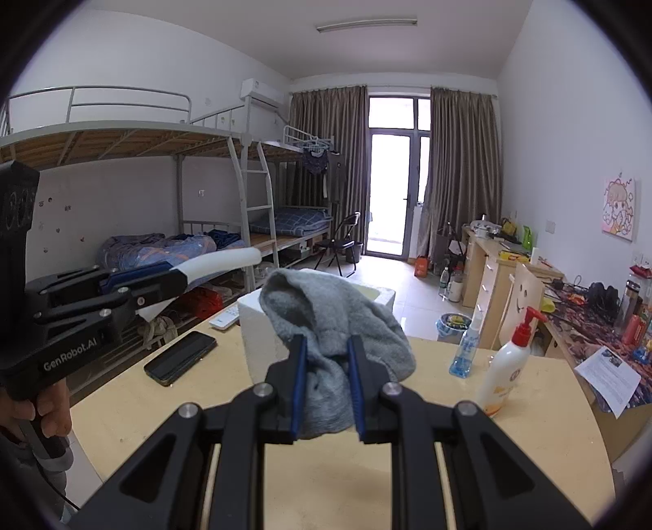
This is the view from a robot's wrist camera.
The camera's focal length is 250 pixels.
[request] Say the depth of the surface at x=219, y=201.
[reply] 2.83 metres
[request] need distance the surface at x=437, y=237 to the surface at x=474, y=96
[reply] 2.27 metres
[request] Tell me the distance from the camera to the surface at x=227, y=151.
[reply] 2.28 metres
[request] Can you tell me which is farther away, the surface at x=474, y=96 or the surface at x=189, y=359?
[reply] The surface at x=474, y=96
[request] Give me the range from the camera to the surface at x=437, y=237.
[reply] 3.03 metres
